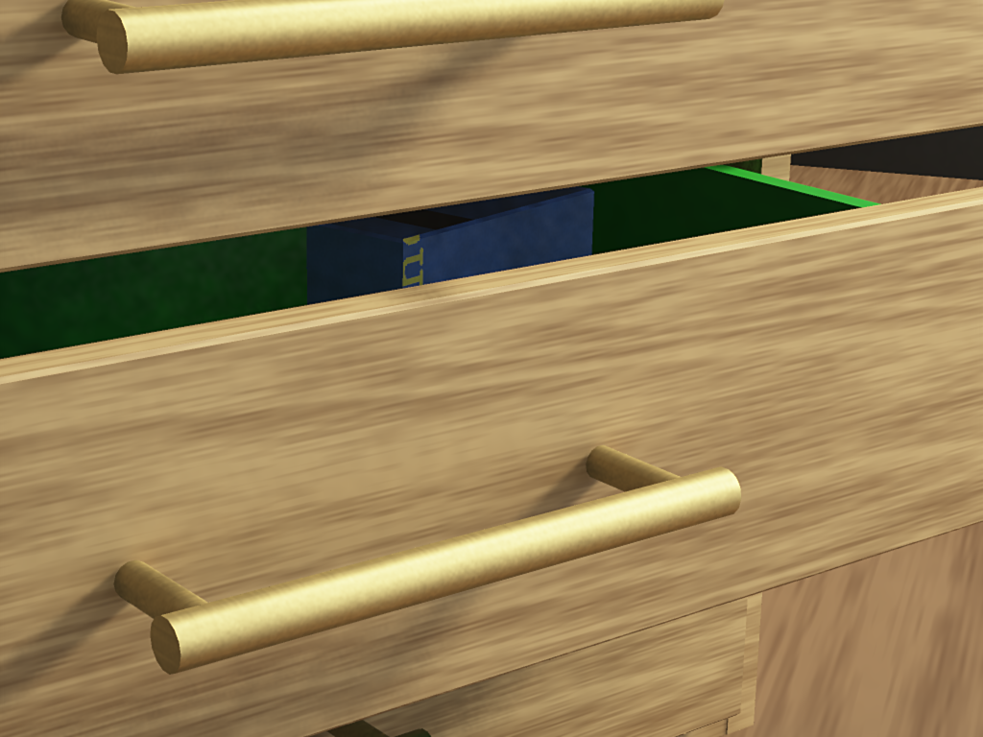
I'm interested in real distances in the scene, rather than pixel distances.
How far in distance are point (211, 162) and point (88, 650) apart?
9.7 centimetres

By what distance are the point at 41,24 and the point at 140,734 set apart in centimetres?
14.0

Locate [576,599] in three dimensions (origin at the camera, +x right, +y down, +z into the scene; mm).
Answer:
(19, 53, 493)

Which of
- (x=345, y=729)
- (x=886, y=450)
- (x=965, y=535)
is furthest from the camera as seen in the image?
(x=965, y=535)

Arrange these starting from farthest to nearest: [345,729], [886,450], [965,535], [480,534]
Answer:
[965,535]
[345,729]
[886,450]
[480,534]

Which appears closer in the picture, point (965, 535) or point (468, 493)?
point (468, 493)

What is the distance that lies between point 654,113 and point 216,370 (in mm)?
130

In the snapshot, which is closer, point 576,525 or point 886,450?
point 576,525

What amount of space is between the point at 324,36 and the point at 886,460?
227 millimetres

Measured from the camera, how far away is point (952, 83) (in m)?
0.55

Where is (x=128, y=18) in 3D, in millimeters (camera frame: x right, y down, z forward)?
(-61, -59, 363)

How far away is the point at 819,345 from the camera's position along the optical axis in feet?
1.72

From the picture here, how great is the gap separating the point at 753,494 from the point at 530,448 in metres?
0.07

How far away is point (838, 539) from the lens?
21.55 inches

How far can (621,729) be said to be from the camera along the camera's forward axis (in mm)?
674

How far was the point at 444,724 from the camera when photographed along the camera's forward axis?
24.65 inches

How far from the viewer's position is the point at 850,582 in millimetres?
855

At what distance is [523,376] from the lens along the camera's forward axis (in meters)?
0.47

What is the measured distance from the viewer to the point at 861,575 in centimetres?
86.2

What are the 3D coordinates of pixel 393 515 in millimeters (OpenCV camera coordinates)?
(-21, 31, 453)

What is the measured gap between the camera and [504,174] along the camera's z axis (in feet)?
1.53

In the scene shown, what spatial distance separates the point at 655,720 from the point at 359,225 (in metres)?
0.24
